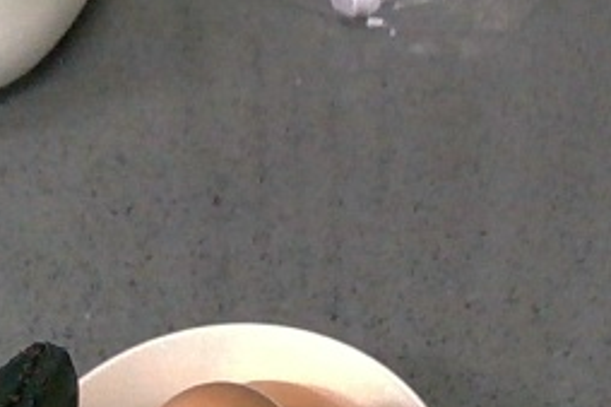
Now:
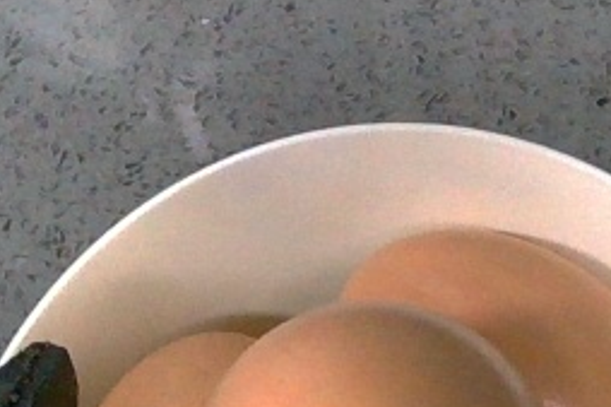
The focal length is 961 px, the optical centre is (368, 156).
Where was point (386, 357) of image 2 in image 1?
[221, 393]
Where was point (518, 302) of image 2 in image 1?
[285, 405]
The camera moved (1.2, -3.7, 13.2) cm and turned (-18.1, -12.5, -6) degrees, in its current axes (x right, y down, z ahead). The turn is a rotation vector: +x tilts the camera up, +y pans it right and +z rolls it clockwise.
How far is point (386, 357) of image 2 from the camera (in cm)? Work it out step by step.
In image 1: (221, 393)
Lens distortion: small
Corrected for the turn = (221, 393) rotated by (18.1, 12.5, 6) degrees = (427, 78)
Disparity in y = 78 - 357 = -279 px
Pixels from centre = 78 - 156 = -78 px
Depth = (focal length * move down - pixels from centre * move ahead) / disparity = (961 * (-3.7) - (-78) * 13.2) / (-279) = (-3555.7 - (-1029.6)) / (-279) = -2526.1 / (-279) = 9.1 cm
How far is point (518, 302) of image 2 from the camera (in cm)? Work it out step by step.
In image 1: (285, 405)
Lens distortion: small
Corrected for the turn = (285, 405) rotated by (18.1, 12.5, 6) degrees = (487, 97)
Disparity in y = 97 - 302 = -205 px
Pixels from centre = 97 - 156 = -59 px
Depth = (focal length * move down - pixels from centre * move ahead) / disparity = (961 * (-3.7) - (-59) * 13.2) / (-205) = (-3555.7 - (-778.8)) / (-205) = -2776.9 / (-205) = 13.5 cm
